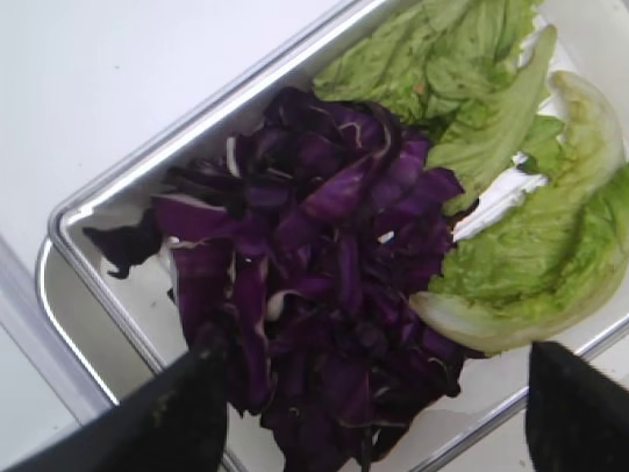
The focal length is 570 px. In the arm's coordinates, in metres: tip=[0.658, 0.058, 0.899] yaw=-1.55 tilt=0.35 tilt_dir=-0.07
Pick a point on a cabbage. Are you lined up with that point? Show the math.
Cabbage: at (313, 279)
Where the gripper would land: (366, 326)
Error right in the picture: about -0.019 m
Error up in the picture: about 0.016 m
Picture right, in the arm's axes = (cos(yaw), sin(yaw)) = (cos(-1.55), sin(-1.55)) = (0.021, -1.000)
Picture up, in the arm's axes = (-sin(yaw), cos(yaw)) = (1.000, 0.021)
Move = error right * picture right + error up * picture up = -0.019 * (0.021, -1.000) + 0.016 * (1.000, 0.021) = (0.016, 0.019) m
Goal = tip + move = (0.658, 0.058) + (0.016, 0.019) = (0.674, 0.077) m
Length of the move = sqrt(0.016^2 + 0.019^2) = 0.025 m
Lined up (within 0.02 m)? 0.025 >= 0.02, so no
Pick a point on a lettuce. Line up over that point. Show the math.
Lettuce: at (523, 233)
Where the gripper would land: (366, 326)
Error right in the picture: about 0.059 m
Error up in the picture: about 0.033 m
Picture right, in the arm's axes = (cos(yaw), sin(yaw)) = (cos(-1.55), sin(-1.55)) = (0.021, -1.000)
Picture up, in the arm's axes = (-sin(yaw), cos(yaw)) = (1.000, 0.021)
Move = error right * picture right + error up * picture up = 0.059 * (0.021, -1.000) + 0.033 * (1.000, 0.021) = (0.034, -0.058) m
Goal = tip + move = (0.658, 0.058) + (0.034, -0.058) = (0.692, 0.000) m
Length of the move = sqrt(0.034^2 + (-0.058)^2) = 0.067 m
Already lined up (within 0.02 m)? 0.067 >= 0.02, so no
